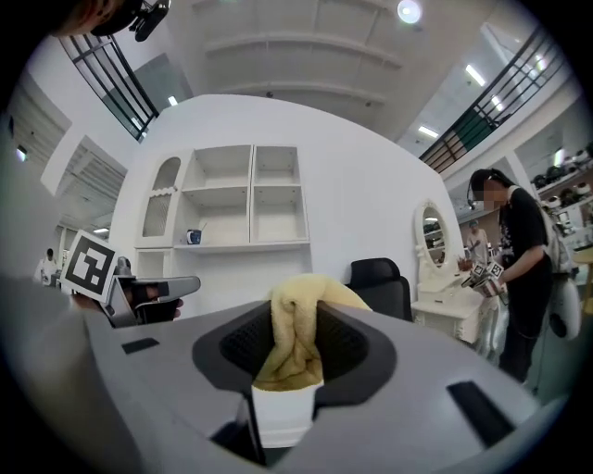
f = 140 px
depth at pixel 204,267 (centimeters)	79.7
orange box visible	no
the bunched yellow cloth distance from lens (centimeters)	9.2
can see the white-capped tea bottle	no
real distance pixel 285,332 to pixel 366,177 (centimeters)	129.8
